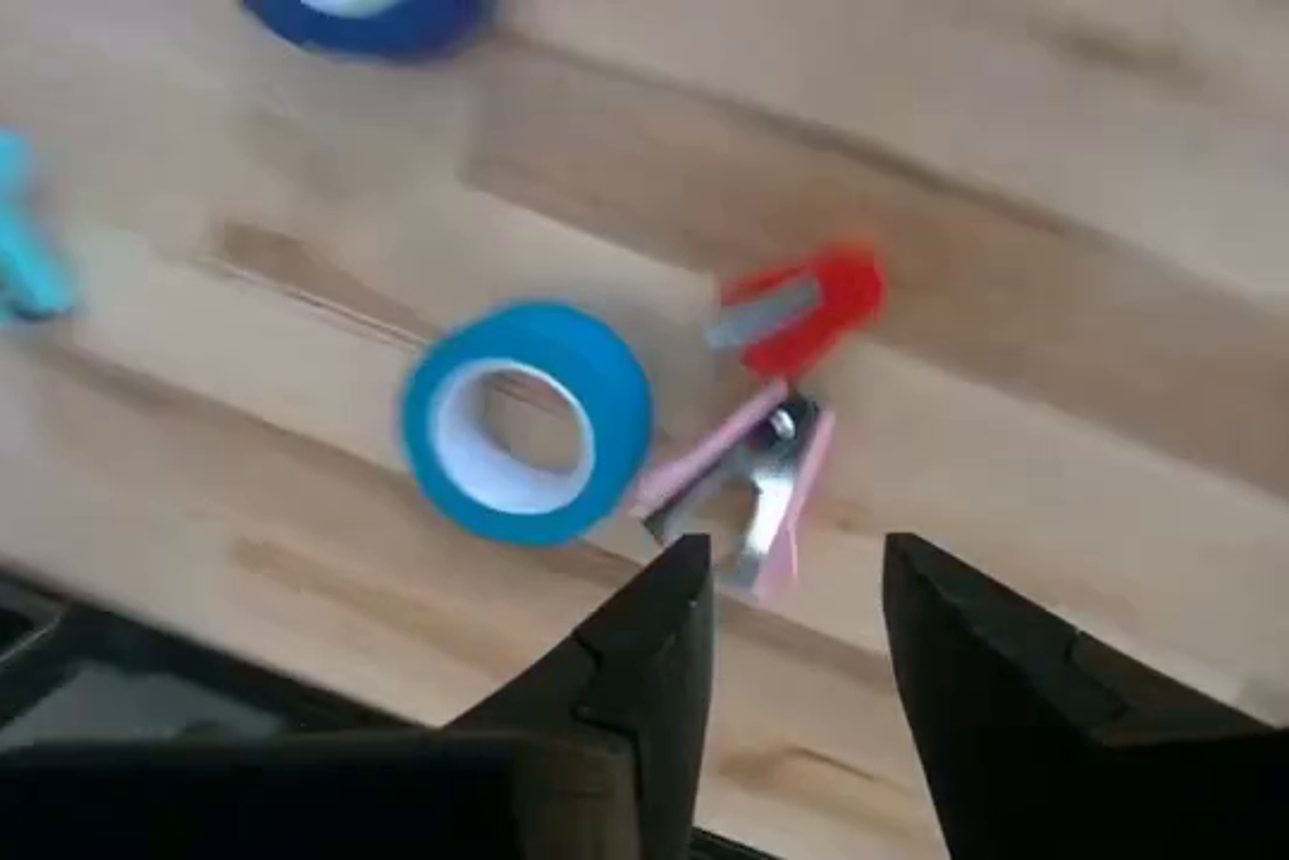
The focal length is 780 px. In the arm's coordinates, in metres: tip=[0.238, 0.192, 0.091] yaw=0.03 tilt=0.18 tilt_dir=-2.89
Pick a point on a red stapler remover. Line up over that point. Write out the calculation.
Red stapler remover: pixel (798, 304)
Going straight down, the gripper lands at: (846, 356)
Gap right in the image ≈ -0.013 m
Gap up in the image ≈ 0.015 m
Image right, in the arm's axes = (cos(yaw), sin(yaw)) = (cos(0.03), sin(0.03)) = (1.000, 0.030)
Image up, in the arm's axes = (-sin(yaw), cos(yaw)) = (-0.030, 1.000)
Move = gap right * image right + gap up * image up = -0.013 * (1.000, 0.030) + 0.015 * (-0.030, 1.000) = (-0.013, 0.015) m
Goal = tip + move = (0.238, 0.192) + (-0.013, 0.015) = (0.225, 0.207) m
Distance to move = sqrt((-0.013)^2 + 0.015^2) = 0.01985 m
Lined up before moving (within 0.02 m)? 0.01985 < 0.02, so yes
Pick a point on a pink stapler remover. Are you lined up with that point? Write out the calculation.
Pink stapler remover: pixel (757, 488)
Going straight down, the gripper lands at: (846, 356)
Gap right in the image ≈ -0.021 m
Gap up in the image ≈ -0.036 m
Image right, in the arm's axes = (cos(yaw), sin(yaw)) = (cos(0.03), sin(0.03)) = (1.000, 0.030)
Image up, in the arm's axes = (-sin(yaw), cos(yaw)) = (-0.030, 1.000)
Move = gap right * image right + gap up * image up = -0.021 * (1.000, 0.030) + (-0.036) * (-0.030, 1.000) = (-0.020, -0.037) m
Goal = tip + move = (0.238, 0.192) + (-0.020, -0.037) = (0.218, 0.155) m
Distance to move = sqrt((-0.020)^2 + (-0.037)^2) = 0.042 m
Lined up (within 0.02 m)? 0.042 >= 0.02, so no
